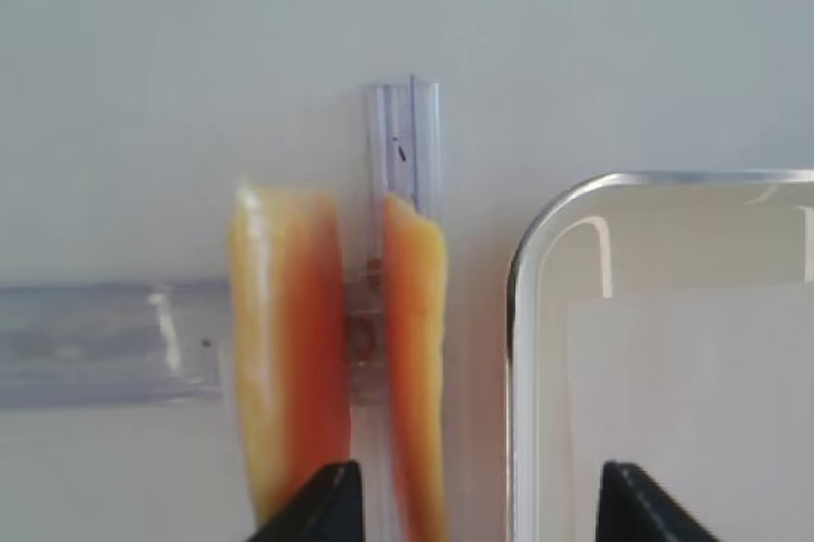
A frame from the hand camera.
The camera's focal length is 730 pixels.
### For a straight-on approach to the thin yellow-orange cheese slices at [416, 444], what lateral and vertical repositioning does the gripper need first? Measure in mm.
Left by 11 mm and up by 9 mm.

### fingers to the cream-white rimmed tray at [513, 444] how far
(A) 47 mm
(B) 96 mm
B

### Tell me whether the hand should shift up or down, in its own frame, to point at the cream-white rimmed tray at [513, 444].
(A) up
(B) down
B

